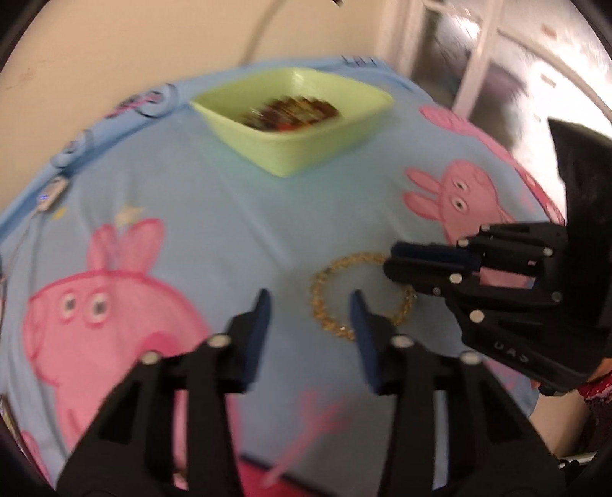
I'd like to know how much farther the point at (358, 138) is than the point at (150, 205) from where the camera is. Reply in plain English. The extra depth of the point at (358, 138) over the point at (150, 205) is 45 millimetres.
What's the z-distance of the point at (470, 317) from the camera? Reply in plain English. The photo places the point at (470, 317) at a depth of 85 millimetres.
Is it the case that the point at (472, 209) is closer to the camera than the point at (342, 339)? no
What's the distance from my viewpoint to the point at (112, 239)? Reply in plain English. Seen from the camera, the point at (112, 239) lies at a depth of 153 millimetres.
